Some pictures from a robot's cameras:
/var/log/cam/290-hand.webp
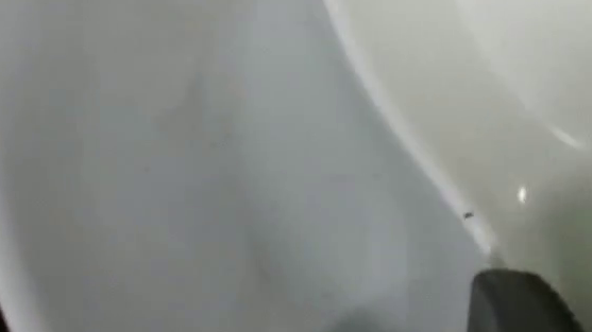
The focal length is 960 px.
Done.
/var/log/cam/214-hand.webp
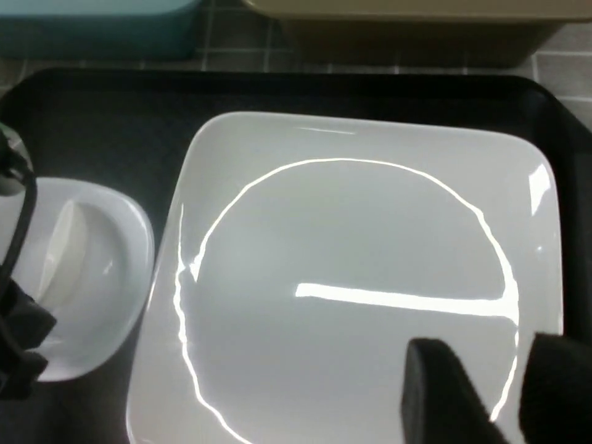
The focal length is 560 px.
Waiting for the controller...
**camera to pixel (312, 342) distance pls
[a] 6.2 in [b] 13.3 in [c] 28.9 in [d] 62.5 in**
b

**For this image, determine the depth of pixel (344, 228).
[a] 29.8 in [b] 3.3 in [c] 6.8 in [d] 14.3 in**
d

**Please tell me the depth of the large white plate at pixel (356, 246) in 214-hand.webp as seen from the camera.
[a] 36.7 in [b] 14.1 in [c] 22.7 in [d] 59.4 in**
b

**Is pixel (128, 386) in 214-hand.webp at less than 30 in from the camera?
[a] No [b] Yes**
b

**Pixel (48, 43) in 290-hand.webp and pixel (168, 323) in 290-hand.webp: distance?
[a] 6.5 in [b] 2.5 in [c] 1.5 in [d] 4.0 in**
c

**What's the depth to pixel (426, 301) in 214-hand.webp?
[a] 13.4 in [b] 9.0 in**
a

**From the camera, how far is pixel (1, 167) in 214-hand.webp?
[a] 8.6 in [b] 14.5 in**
a

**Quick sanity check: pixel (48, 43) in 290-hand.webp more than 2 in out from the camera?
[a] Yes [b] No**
a

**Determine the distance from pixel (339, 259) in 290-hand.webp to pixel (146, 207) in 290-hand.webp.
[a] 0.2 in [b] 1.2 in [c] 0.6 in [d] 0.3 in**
b

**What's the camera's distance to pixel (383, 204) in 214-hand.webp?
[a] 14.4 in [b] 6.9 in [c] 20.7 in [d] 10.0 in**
a

